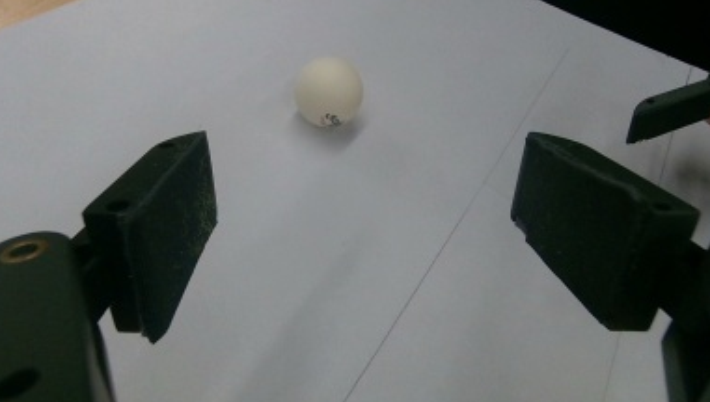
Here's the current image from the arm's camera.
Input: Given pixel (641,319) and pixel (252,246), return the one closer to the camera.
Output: Pixel (641,319) is the nearer one.
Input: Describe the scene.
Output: An open gripper with two dark, blocky fingers is above a white surface marked with thin lines. A small off-white ball with dark printing rests on the surface beyond the fingers. Another dark part is visible at the upper right, and a bit of tan surface shows in the top left corner.
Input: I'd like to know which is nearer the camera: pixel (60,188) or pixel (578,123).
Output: Should be pixel (60,188).
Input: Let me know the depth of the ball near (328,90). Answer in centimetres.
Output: It's about 21.5 cm away.
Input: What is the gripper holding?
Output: The gripper isn't holding anything; its jaws are open.
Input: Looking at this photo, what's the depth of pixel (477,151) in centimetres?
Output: It's 25.8 cm away.
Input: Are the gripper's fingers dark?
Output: Yes, they're dark.
